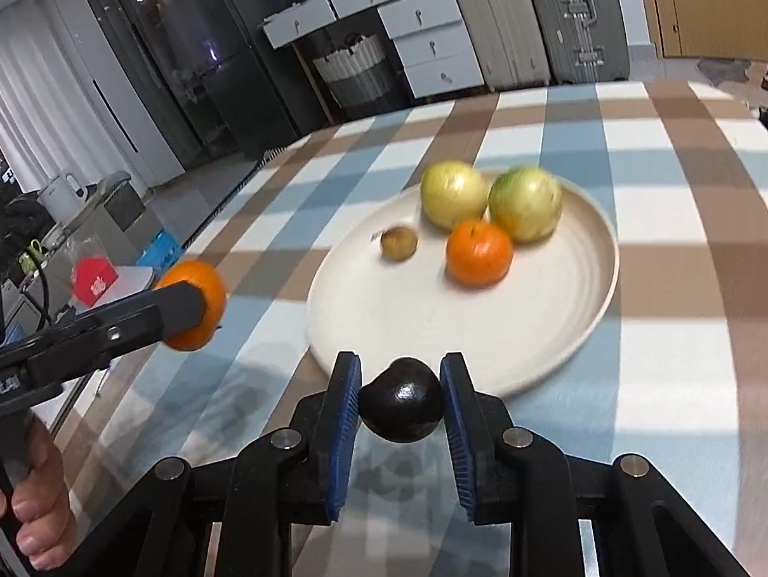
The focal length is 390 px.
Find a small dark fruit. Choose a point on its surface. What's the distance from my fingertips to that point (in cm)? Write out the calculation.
Where the fingertips would meet: at (402, 378), depth ≈ 12.9 cm
Small dark fruit: at (402, 398), depth ≈ 10.9 cm
Forward = object depth − fingertip depth = 10.9 − 12.9 = -2.0 cm
Right of the fingertips ≈ 0.0 cm
Down from the fingertips ≈ 0.1 cm
Distance = √(forward² + right² + down²) = √((-2.0)² + 0.0² + 0.1²) = 2.0 cm
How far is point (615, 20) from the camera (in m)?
1.123
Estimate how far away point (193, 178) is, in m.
2.845
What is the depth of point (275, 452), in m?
0.073
